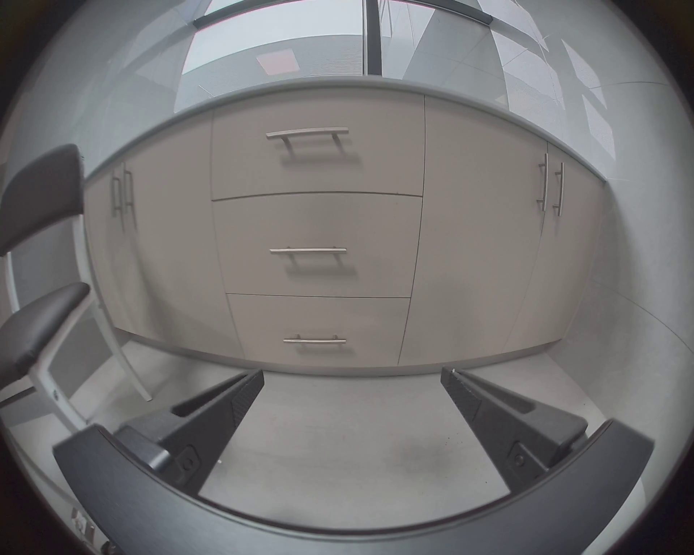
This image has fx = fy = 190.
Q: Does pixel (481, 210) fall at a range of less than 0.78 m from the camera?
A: yep
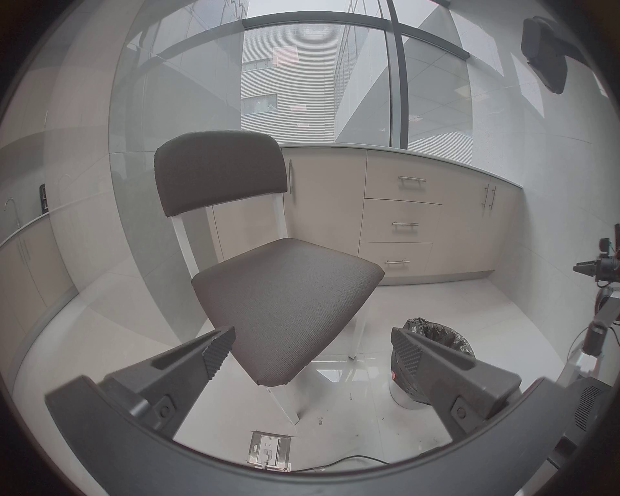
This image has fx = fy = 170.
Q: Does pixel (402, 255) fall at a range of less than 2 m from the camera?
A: yep
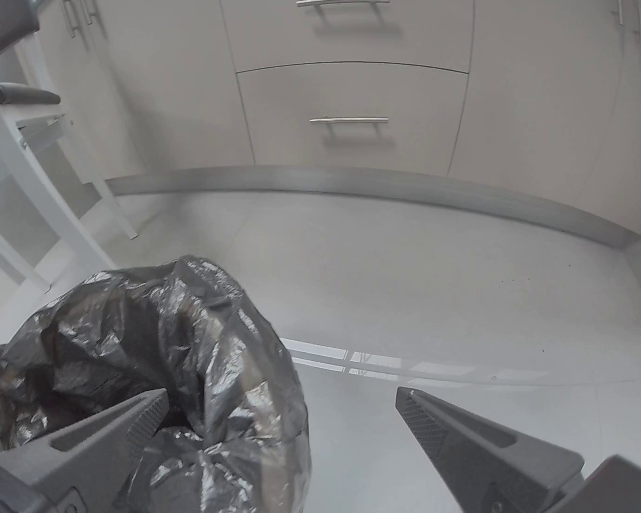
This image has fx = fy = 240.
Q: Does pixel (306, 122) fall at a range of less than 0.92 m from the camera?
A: yep
